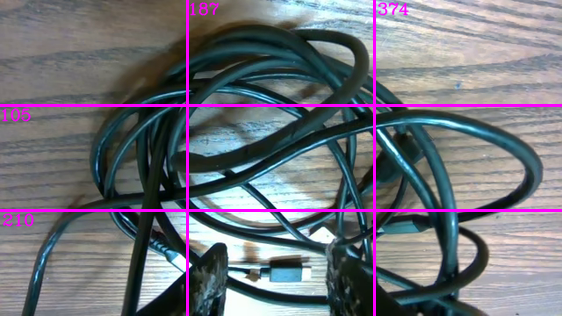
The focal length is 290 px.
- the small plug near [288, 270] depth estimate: 18cm
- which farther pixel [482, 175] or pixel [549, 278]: Pixel [549, 278]
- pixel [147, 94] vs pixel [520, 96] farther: Pixel [520, 96]
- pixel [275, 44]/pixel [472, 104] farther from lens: Pixel [472, 104]
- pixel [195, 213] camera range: 14cm
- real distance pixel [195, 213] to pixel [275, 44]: 9cm
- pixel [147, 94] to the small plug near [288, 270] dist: 14cm
